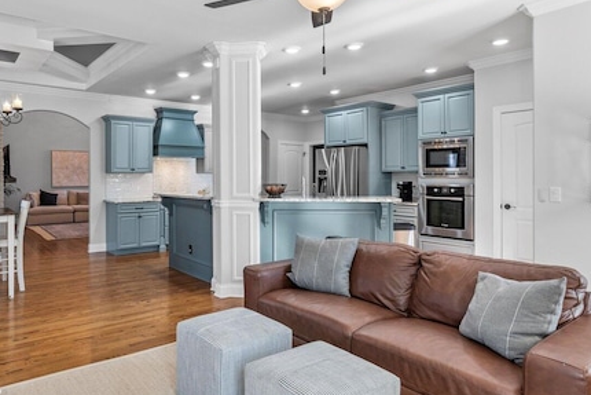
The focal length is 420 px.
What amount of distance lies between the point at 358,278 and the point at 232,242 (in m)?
1.91

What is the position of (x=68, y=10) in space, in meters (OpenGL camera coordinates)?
(-1.93, 1.58, -3.36)

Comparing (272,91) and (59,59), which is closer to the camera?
(59,59)

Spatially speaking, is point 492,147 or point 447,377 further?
point 492,147

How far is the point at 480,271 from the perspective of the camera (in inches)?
93.7

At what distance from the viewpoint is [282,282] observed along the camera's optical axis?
10.1 feet

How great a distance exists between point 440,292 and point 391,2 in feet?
7.63

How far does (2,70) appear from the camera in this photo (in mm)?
5493

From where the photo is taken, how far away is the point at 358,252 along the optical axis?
297cm

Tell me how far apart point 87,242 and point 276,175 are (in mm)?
4022

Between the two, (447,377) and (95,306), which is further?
(95,306)

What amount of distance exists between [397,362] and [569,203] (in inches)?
90.2

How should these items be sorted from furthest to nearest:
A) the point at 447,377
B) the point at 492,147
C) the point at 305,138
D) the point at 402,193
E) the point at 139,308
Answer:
the point at 305,138, the point at 402,193, the point at 492,147, the point at 139,308, the point at 447,377

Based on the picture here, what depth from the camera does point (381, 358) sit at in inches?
83.6

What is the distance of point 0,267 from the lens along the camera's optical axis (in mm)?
5378

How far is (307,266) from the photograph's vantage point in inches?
117

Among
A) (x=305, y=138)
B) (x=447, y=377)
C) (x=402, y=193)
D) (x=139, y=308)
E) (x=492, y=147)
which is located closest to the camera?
(x=447, y=377)

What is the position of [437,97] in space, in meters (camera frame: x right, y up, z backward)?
(1.86, 1.34, -5.79)

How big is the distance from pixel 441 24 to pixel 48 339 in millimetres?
4289

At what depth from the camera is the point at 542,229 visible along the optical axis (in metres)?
3.64

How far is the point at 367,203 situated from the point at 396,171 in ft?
8.01

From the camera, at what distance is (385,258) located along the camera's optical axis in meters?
2.79

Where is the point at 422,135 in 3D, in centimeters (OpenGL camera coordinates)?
(172, 86, -599)
